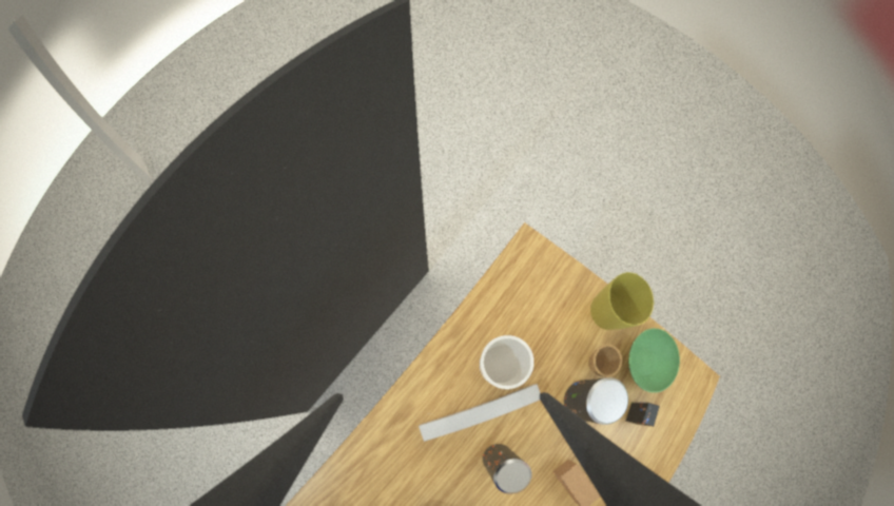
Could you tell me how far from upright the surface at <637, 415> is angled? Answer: 0 deg.
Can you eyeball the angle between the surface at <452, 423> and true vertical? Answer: 89 deg.
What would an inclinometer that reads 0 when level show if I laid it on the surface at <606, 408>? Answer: 0 deg.
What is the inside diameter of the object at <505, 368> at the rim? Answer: 7.6 cm.
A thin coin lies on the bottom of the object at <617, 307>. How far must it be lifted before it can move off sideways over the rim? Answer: 9.4 cm.
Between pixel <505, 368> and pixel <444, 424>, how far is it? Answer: 14.3 cm.
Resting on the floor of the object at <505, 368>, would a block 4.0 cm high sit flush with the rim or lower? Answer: Yes.
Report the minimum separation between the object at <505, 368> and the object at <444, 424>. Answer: 1.5 cm.
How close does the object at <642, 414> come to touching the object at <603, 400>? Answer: 6.9 cm.
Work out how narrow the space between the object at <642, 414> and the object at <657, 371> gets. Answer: 2.2 cm.
